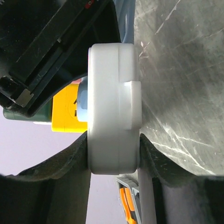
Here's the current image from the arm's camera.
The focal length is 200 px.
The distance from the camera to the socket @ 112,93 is 4.6 inches.
